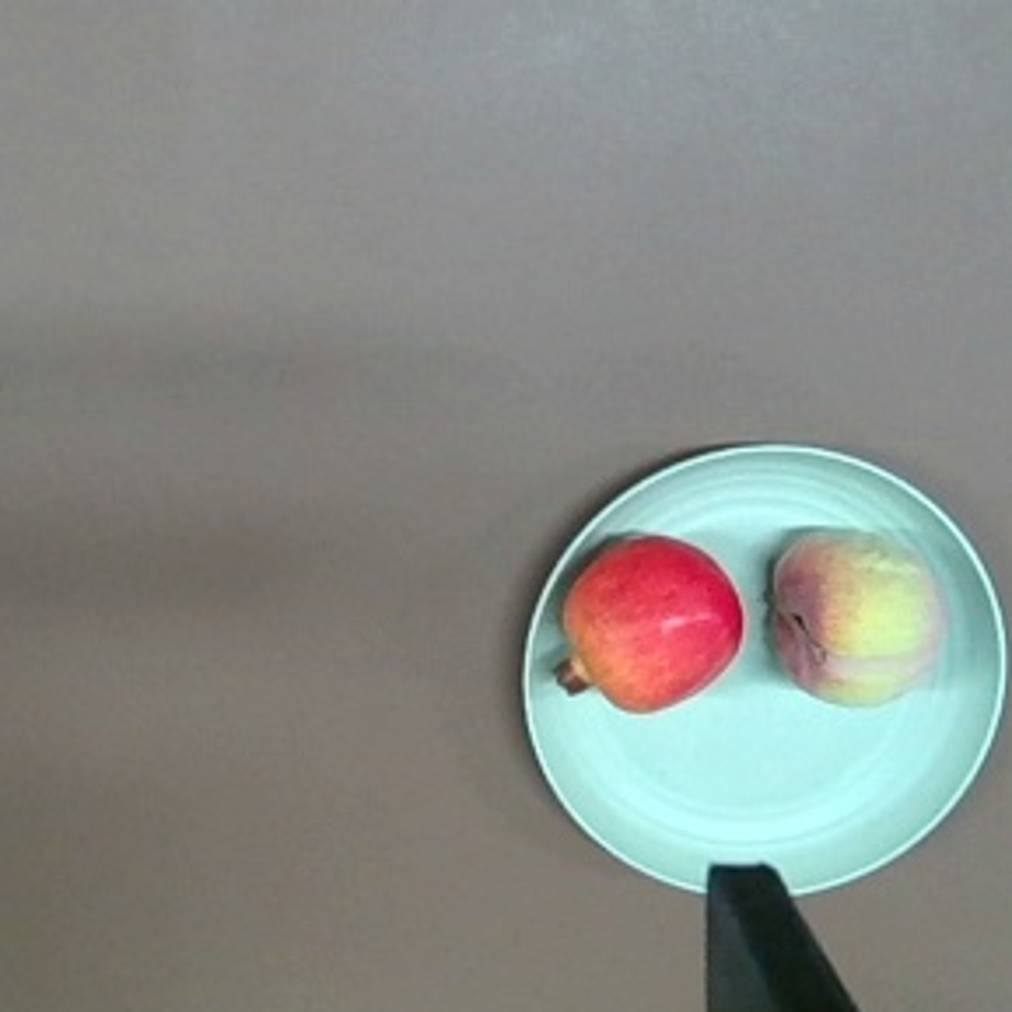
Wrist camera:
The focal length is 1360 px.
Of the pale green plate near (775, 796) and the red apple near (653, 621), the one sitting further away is the pale green plate.
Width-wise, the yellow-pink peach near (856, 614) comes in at 8 cm.
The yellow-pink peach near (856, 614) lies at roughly 57 cm from the camera.
